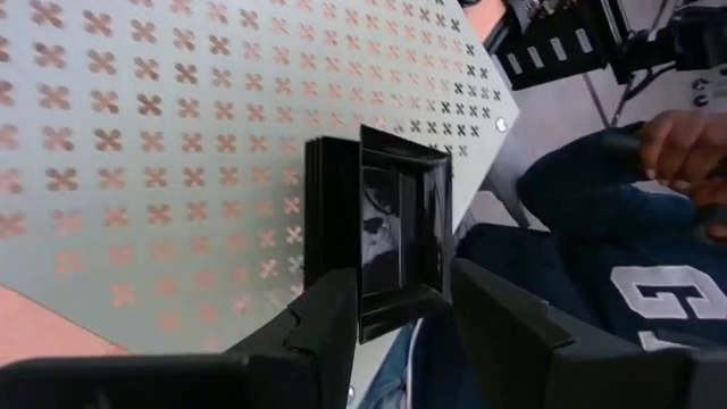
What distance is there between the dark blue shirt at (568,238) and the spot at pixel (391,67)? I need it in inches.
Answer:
Best guess: 19 in.
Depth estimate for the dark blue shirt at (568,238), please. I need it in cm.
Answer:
About 53 cm.
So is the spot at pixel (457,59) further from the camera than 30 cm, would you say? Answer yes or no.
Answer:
no
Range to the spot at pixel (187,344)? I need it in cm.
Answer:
Roughly 12 cm.
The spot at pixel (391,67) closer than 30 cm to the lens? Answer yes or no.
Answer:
yes
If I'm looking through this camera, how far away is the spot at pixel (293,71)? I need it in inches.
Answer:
Looks like 6 in.
